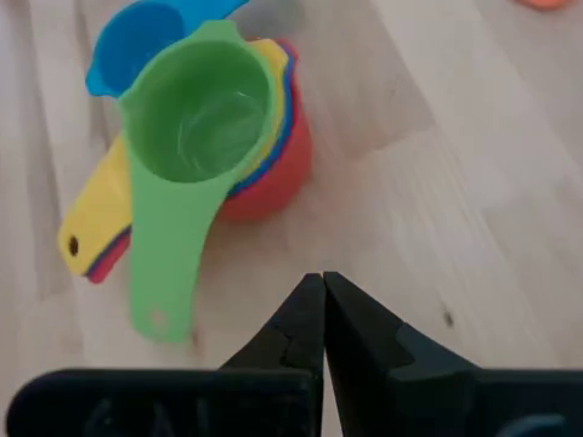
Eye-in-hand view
Which of the two, the surface at (x=446, y=33) or the surface at (x=501, y=294), is further from the camera? -> The surface at (x=446, y=33)
is the surface at (x=128, y=356) closer than 10 centimeters to the camera -> No
Let me know the depth of the surface at (x=447, y=159). Use cm. -> 19.8 centimeters
Say the depth of the surface at (x=412, y=223). Use cm. -> 19.5 centimeters
Estimate how far the surface at (x=447, y=159) lies from the surface at (x=128, y=356) in the physical scene. Use cm. -> 20.3 centimeters
Measure the straight-line distance from the surface at (x=179, y=357) to the surface at (x=453, y=44). Use cm. -> 22.4 centimeters
